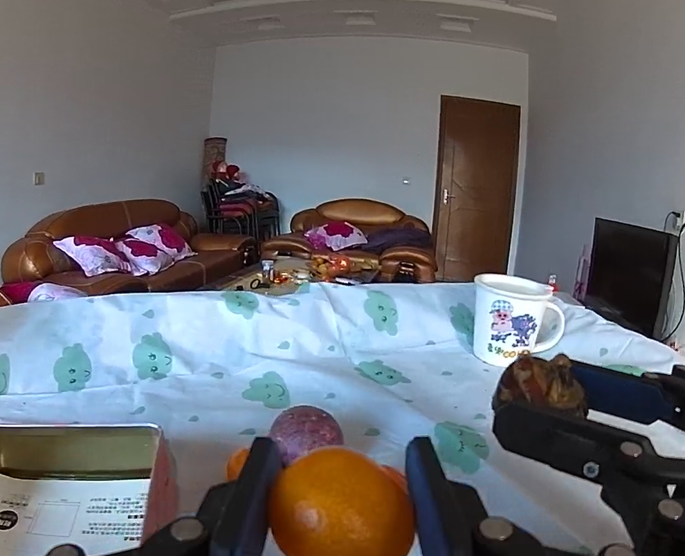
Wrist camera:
Operator: Checking: how far is point column 525, row 37 from point column 486, row 74? Use metres. Use a full sentence.
Robot: Measured point to point, point column 525, row 37 and point column 486, row 74 are 0.66 m apart.
Operator: distance from camera to point column 525, row 37? Use metres. Use a full sentence.
Robot: The distance between the lens and point column 525, row 37 is 3.59 m.
Operator: Say the depth of point column 237, row 127. Use metres. Use a full sentence.
Robot: The estimated depth of point column 237, row 127 from the camera is 4.62 m.
Operator: What's the distance to point column 506, row 94 from the camera position? Use metres. Use a full sentence.
Robot: The camera sees point column 506, row 94 at a depth of 4.12 m.
Operator: Depth-wise, which is further back, point column 144, row 264 or point column 259, row 106? Use a full sentence.
Robot: Of point column 144, row 264 and point column 259, row 106, the more distant from the viewpoint is point column 259, row 106.
Operator: i need the depth for point column 486, row 74
Use metres. Use a full sentence.
Robot: From where the picture was taken, point column 486, row 74 is about 4.11 m away.
